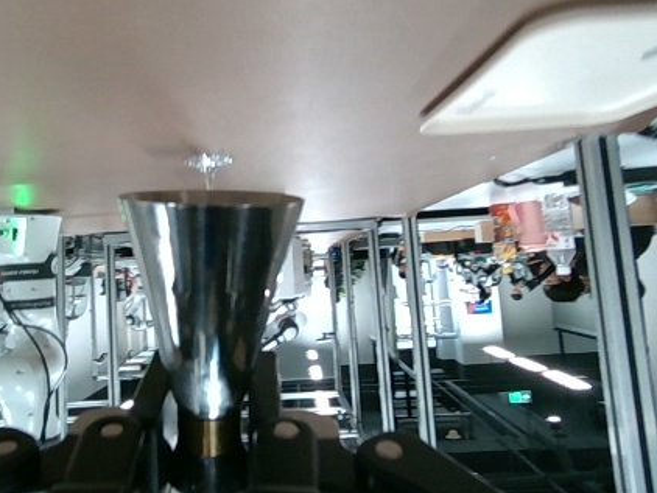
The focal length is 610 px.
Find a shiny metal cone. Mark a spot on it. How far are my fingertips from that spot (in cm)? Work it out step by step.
Where the fingertips would meet: pixel (213, 407), depth ≈ 16.4 cm
Shiny metal cone: pixel (209, 246), depth ≈ 11.6 cm
Ahead = object depth - fingertip depth = 11.6 - 16.4 = -4.8 cm
Right of the fingertips ≈ 0.2 cm
Down from the fingertips ≈ -4.9 cm
Straight-line distance = sqrt(ahead^2 + right^2 + down^2) = sqrt((-4.8)^2 + 0.2^2 + (-4.9)^2) = 6.9 cm
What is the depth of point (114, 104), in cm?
53.4
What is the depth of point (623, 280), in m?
0.741
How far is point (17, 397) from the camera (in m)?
1.216
